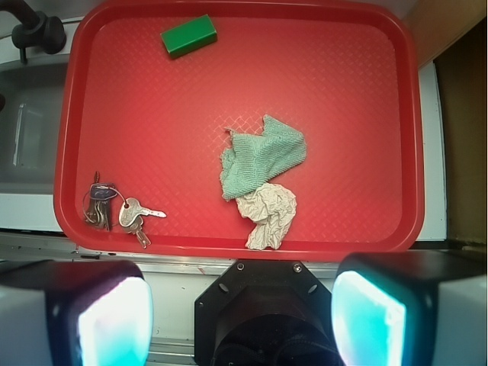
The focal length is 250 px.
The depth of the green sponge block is 30.3 cm.
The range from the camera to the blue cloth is 28.4 cm.
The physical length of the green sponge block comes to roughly 6.6 cm.
